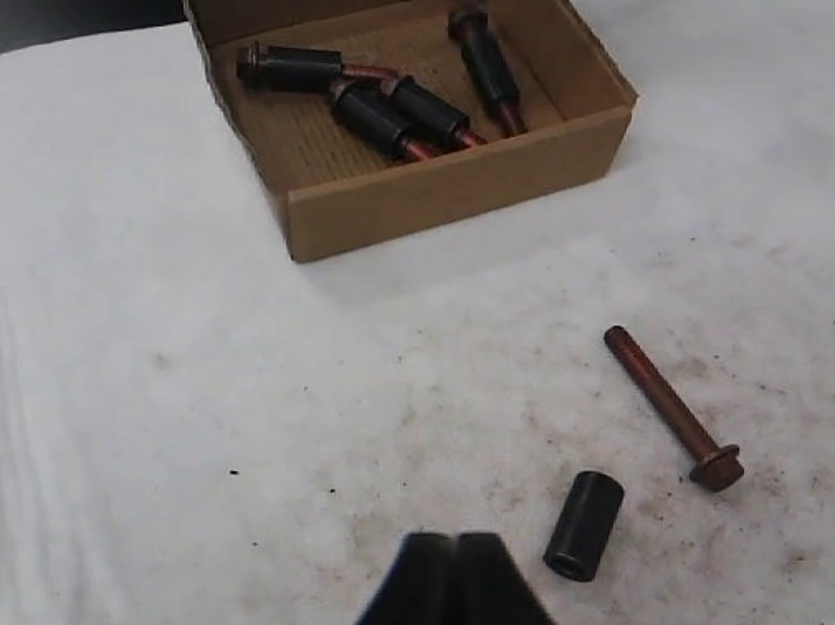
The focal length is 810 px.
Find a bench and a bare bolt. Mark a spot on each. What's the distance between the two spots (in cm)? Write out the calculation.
Bench: at (156, 498), depth ≈ 27.9 cm
Bare bolt: at (670, 409), depth ≈ 30.5 cm
Offset in the image plane ≈ 18.5 cm
Depth offset = 30.5 - 27.9 = 2.6 cm
Straight-line distance = sqrt(offset in the image plane^2 + depth offset^2) = sqrt(18.5^2 + 2.6^2) = 18.7 cm
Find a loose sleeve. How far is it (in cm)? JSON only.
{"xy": [582, 526], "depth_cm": 26.9}
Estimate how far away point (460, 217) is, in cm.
35.5
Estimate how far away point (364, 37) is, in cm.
41.2
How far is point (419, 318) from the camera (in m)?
0.33
